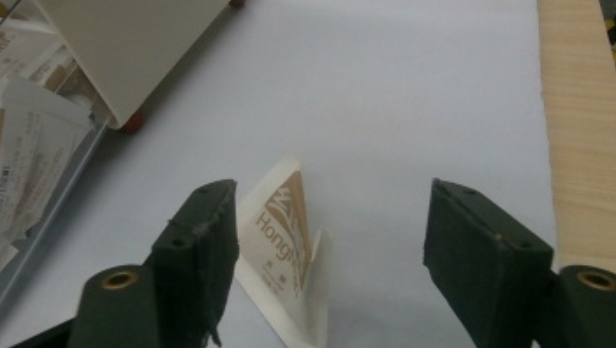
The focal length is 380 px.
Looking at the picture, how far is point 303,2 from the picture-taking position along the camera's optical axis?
10.12 inches

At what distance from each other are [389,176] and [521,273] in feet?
0.321

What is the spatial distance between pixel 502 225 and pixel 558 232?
0.351 feet

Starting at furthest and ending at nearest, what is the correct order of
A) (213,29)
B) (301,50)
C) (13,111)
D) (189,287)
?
(213,29) > (301,50) > (13,111) > (189,287)

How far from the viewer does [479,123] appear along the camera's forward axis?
0.585 ft

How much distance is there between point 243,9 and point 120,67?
0.391 feet

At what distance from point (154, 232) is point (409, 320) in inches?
4.22

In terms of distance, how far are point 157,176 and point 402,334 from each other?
12.6 cm

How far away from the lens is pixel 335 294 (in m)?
0.137

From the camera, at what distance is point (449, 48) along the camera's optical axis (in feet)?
0.700

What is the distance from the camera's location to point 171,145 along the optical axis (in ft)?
0.623

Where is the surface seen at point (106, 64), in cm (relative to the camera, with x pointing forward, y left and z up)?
(16.0, 8.6, 4.7)

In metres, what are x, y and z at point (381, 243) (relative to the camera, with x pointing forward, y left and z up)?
(0.148, -0.028, -0.027)

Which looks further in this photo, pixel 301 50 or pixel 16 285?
pixel 301 50

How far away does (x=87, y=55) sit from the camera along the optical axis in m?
0.150

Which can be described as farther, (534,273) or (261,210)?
(261,210)

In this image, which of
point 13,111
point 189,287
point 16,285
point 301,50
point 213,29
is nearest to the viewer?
point 189,287

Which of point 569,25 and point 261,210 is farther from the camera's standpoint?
point 569,25

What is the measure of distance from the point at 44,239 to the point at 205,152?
3.14 inches

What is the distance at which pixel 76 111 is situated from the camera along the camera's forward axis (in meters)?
0.155

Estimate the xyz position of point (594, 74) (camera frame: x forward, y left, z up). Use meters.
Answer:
(0.215, -0.157, 0.055)

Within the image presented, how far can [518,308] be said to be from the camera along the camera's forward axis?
0.234 ft

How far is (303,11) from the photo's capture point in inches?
9.85
